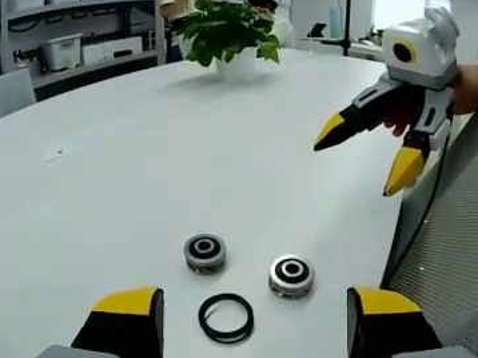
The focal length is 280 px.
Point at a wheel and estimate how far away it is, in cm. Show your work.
Location: (204, 254)
Edges: (184, 252), (226, 252)
Span in pixels = 226 − 184 = 42 px
Real span ≈ 4.0 cm
Distance = focal length × real span / span in pixels = 280 × 4.0 / 42 = 26.7 cm
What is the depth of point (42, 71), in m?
1.751
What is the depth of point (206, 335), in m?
0.195
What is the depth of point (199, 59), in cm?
88.9
